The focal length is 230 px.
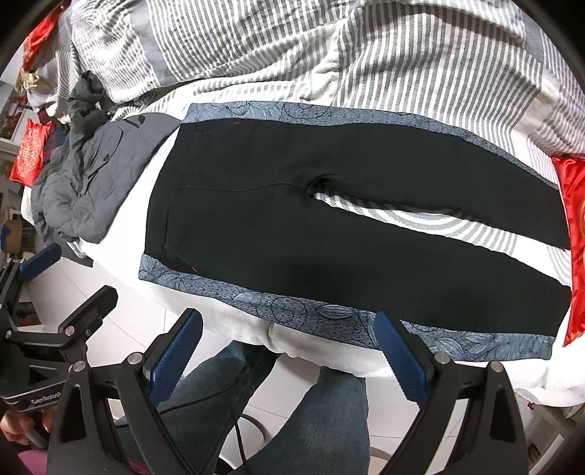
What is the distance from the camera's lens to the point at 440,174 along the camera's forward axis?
24.7 centimetres

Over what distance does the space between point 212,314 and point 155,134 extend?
1.320ft

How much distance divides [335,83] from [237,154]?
0.730 ft

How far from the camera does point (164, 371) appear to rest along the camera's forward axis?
0.071m

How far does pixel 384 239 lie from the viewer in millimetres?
261

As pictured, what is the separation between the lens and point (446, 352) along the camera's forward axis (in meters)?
0.225

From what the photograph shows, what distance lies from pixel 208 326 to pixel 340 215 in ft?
0.886

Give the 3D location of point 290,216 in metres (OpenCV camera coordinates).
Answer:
(0.003, -0.044, 0.294)

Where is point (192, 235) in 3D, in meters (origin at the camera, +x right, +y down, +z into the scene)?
(-0.149, -0.021, 0.324)

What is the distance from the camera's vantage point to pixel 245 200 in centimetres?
31.2

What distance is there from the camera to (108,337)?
1113mm

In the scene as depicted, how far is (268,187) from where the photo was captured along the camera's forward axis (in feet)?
1.004

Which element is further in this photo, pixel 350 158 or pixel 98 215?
pixel 98 215

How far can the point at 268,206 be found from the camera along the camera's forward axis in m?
0.303

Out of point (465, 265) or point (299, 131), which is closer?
point (465, 265)

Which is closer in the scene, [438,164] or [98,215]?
[438,164]

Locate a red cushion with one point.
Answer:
[576,234]

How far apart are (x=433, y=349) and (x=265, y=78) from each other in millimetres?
539
